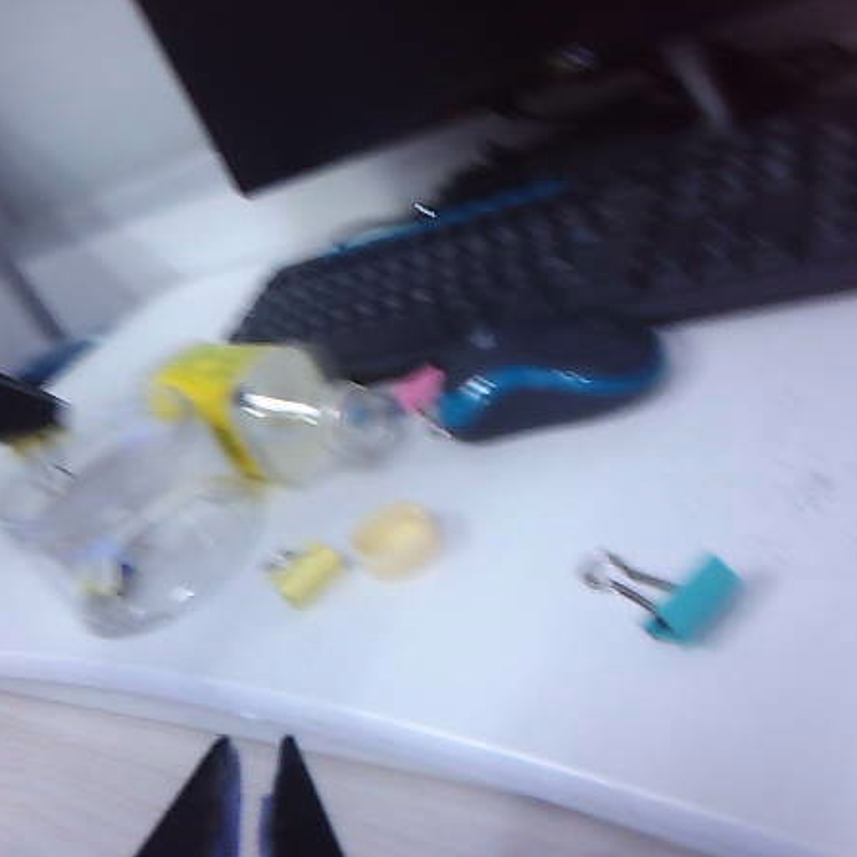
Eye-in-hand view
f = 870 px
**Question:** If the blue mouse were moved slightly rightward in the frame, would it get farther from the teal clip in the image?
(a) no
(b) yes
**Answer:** (a) no

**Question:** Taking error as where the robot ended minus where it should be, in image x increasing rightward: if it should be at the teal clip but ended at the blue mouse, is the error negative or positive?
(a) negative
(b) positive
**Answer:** (a) negative

